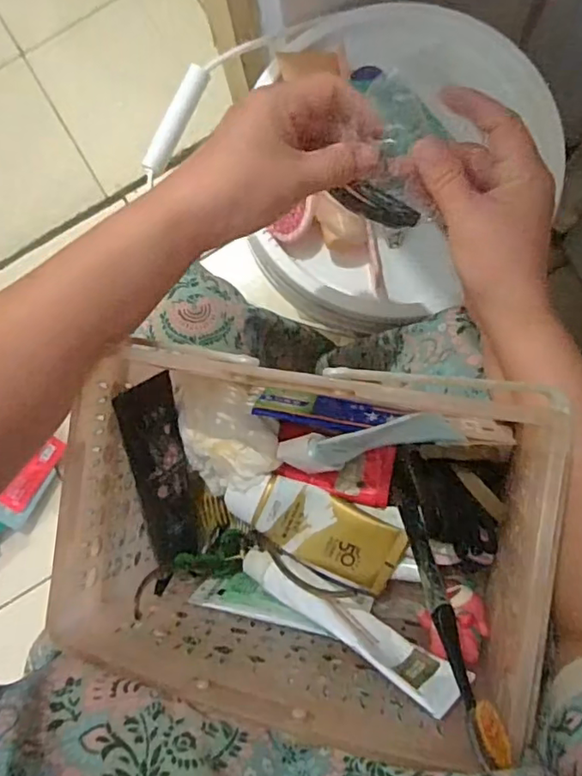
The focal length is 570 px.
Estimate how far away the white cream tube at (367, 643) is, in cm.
34.5
